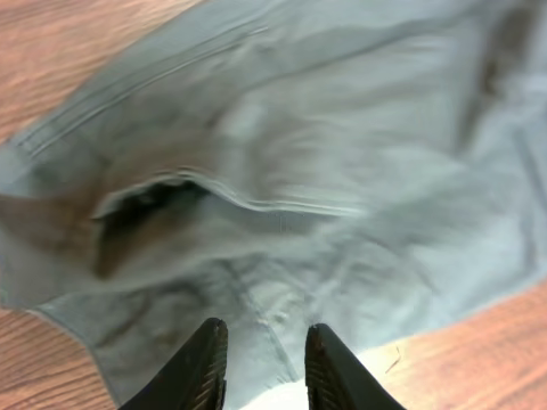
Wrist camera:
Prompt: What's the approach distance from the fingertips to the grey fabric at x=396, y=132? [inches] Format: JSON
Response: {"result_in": 6.8}

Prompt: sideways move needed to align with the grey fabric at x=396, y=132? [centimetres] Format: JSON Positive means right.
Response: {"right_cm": 8.5}

